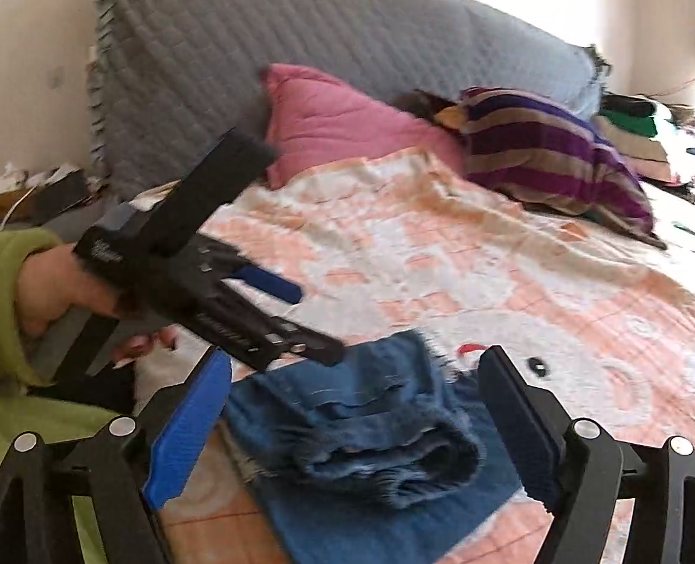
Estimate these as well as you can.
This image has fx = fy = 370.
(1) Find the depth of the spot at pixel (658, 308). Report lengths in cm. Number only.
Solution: 45.2
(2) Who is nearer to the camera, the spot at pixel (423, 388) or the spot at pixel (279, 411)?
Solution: spot at pixel (279, 411)
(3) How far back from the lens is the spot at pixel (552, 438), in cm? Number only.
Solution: 7.1
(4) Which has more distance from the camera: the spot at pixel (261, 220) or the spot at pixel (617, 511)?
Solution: spot at pixel (261, 220)
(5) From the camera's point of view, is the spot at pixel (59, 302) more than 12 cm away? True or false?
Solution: true
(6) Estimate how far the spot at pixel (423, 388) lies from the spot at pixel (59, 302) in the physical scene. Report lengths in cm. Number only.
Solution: 26.4
